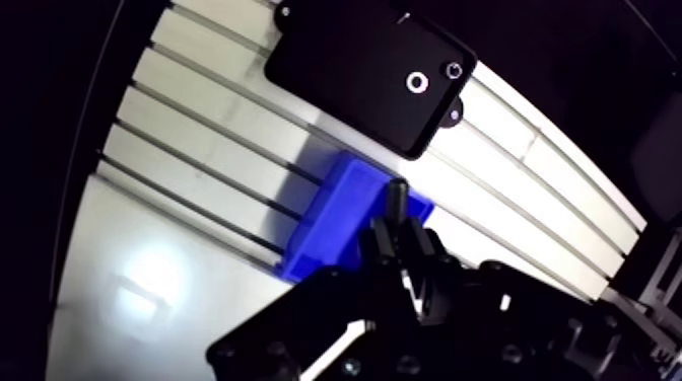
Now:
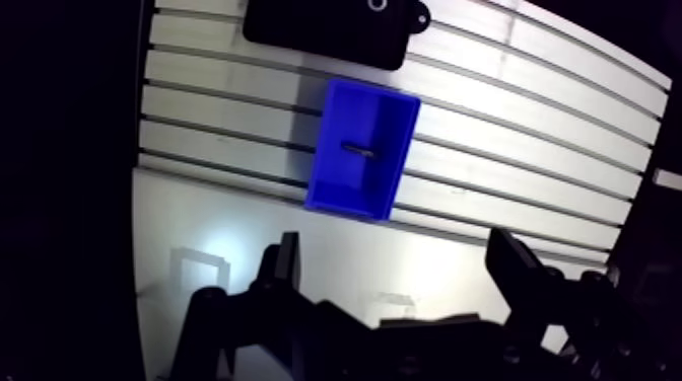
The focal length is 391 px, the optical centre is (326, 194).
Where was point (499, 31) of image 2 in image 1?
[521, 146]
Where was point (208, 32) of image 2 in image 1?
[222, 51]
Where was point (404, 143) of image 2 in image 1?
hidden
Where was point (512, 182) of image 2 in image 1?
hidden
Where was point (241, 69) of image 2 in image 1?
[245, 105]
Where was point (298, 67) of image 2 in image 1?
[310, 124]
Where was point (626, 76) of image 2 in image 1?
[611, 214]
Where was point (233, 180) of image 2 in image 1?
[199, 223]
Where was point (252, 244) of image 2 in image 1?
[201, 294]
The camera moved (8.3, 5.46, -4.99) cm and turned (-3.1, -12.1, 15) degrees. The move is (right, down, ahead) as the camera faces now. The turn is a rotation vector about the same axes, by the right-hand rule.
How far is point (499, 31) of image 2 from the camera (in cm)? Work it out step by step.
Match in image 1: (521, 146)
Lens distortion: too large to triangulate
Depth: about 43.8 cm
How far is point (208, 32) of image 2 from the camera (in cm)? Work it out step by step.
Match in image 1: (222, 51)
Lens distortion: too large to triangulate
Depth: about 45.5 cm
